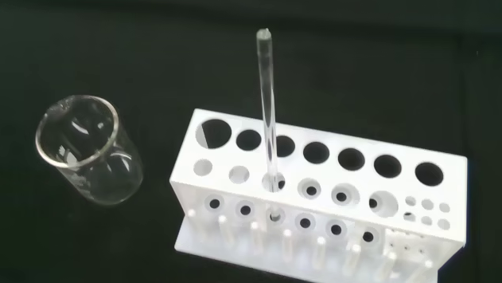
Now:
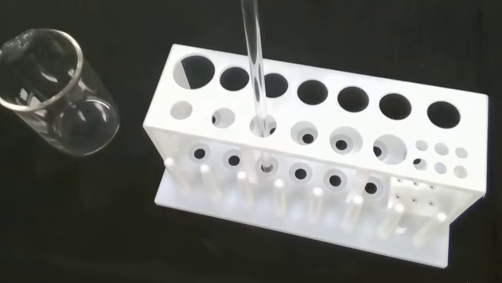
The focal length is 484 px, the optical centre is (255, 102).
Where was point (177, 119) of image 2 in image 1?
[199, 176]
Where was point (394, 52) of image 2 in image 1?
[388, 112]
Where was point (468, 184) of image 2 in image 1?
[450, 235]
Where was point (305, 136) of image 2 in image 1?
[309, 188]
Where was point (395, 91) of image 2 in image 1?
[388, 152]
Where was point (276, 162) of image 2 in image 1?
[283, 212]
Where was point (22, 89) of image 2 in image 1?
[61, 146]
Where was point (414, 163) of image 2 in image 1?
[405, 215]
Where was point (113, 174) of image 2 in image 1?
[137, 222]
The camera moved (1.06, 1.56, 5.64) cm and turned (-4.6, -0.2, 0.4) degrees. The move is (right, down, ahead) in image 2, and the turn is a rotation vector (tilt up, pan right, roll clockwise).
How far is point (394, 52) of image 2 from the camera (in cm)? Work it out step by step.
In image 1: (388, 112)
Lens distortion: small
With the camera's turn undone = (388, 112) rotated by (4.6, 0.2, -0.4) degrees = (390, 72)
Parallax in y = 72 - 52 = 20 px
Pixels from centre = 72 - 102 = -30 px
Depth = (focal length · move down - pixels from centre · move ahead) / parallax = (484 · 1.56 - (-30) · 5.64) / 20 = (755.04 - (-169.2)) / 20 = 924.24 / 20 = 46.2 cm
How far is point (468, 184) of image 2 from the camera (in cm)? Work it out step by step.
In image 1: (450, 235)
Lens distortion: small
With the camera's turn undone = (450, 235) rotated by (4.6, 0.2, -0.4) degrees = (449, 193)
Parallax in x = 449 - 468 = -19 px
Pixels from centre = 449 - 255 = 194 px
Depth = (focal length · move right - pixels from centre · move ahead) / parallax = (484 · 1.06 - 194 · 5.64) / (-19) = (513.04 - 1094.16) / (-19) = -581.12 / (-19) = 30.6 cm
